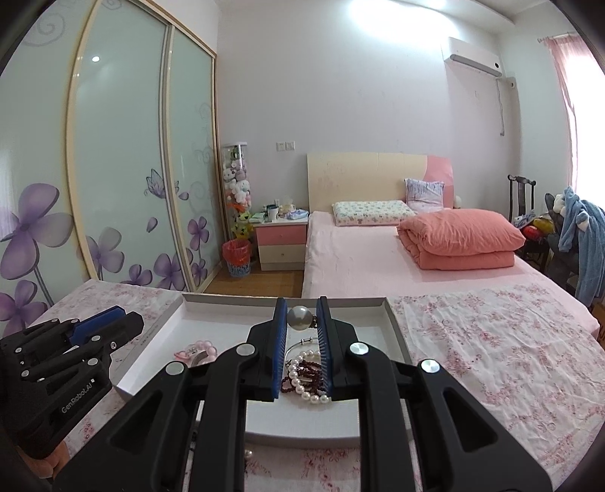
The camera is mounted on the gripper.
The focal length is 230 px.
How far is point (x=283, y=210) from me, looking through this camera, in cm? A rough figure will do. Point (x=283, y=210) sits about 212 cm away.
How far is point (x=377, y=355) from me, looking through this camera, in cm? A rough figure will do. Point (x=377, y=355) sits about 7 cm away.
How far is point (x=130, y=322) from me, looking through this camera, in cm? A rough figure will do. Point (x=130, y=322) sits about 13 cm away.
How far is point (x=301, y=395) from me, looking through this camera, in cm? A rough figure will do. Point (x=301, y=395) sits about 20 cm away.
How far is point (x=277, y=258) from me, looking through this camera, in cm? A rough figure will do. Point (x=277, y=258) sits about 207 cm away.
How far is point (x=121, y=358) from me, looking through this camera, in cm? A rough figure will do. Point (x=121, y=358) sits about 23 cm away.
